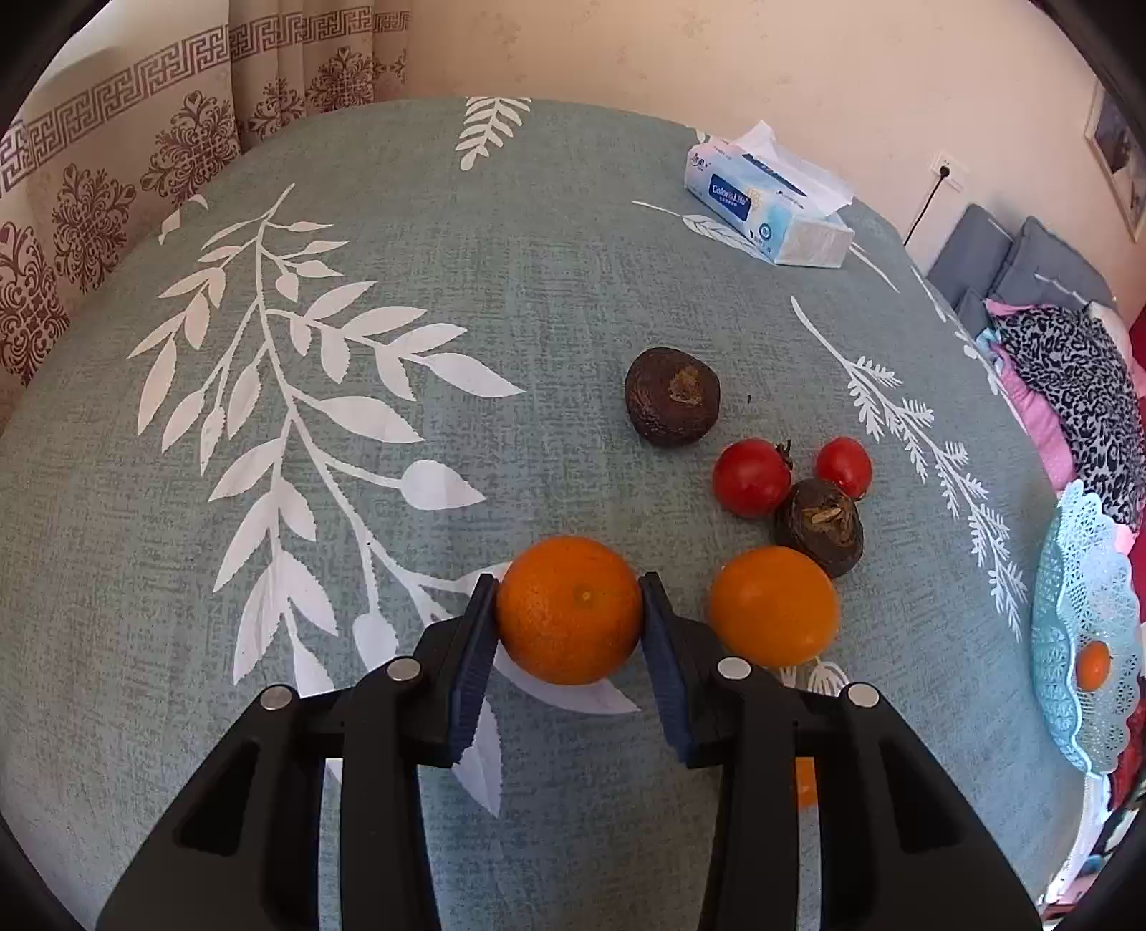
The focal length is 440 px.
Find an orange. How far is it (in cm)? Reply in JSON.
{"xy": [569, 622], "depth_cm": 9.9}
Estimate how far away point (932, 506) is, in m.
0.178
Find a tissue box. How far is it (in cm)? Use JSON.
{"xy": [770, 204], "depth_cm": 23.8}
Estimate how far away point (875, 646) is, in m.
0.136
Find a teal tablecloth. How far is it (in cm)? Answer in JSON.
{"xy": [358, 573], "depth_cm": 12.3}
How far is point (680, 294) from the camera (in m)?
0.216
